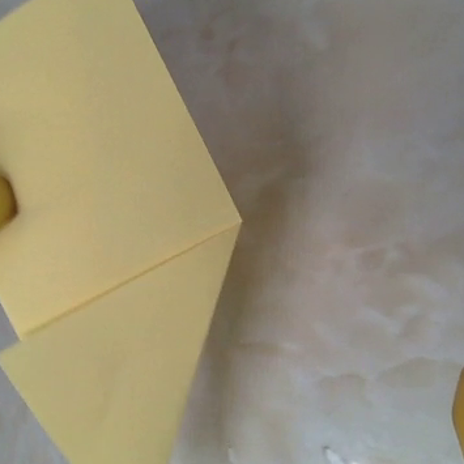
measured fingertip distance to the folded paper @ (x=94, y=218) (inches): 3.6
